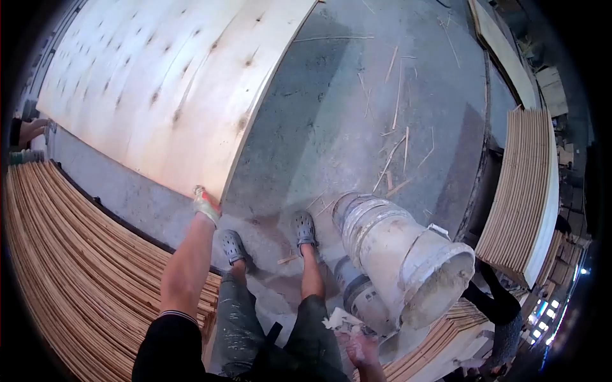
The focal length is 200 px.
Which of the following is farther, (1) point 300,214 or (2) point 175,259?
(1) point 300,214

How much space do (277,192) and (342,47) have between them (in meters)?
0.967

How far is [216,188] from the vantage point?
1.999ft

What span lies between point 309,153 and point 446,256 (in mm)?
843

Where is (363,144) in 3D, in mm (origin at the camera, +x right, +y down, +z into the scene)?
(356, -269, 1077)

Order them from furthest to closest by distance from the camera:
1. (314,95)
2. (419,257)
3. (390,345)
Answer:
(314,95), (390,345), (419,257)

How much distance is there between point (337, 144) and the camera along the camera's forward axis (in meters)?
1.053

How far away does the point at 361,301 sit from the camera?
0.797 metres

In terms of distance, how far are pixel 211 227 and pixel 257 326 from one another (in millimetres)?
367

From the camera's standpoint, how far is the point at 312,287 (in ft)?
2.675

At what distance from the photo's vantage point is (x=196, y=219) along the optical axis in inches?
18.32

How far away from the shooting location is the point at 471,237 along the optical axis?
3.959 ft

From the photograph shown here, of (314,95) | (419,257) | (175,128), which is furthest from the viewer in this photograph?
(314,95)

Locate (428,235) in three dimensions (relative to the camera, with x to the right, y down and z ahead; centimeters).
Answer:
(37.0, 12.9, 47.2)

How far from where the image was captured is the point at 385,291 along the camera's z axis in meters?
0.459

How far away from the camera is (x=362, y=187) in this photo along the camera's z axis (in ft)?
3.674

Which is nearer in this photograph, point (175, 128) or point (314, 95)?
point (175, 128)

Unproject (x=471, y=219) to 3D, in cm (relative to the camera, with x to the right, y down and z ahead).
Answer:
(148.3, 24.8, 121.4)

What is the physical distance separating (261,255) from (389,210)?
0.789 metres

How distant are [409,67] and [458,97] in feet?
1.870

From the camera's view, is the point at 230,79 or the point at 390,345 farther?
the point at 390,345

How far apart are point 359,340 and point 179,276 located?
1.344ft

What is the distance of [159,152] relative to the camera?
0.553 m
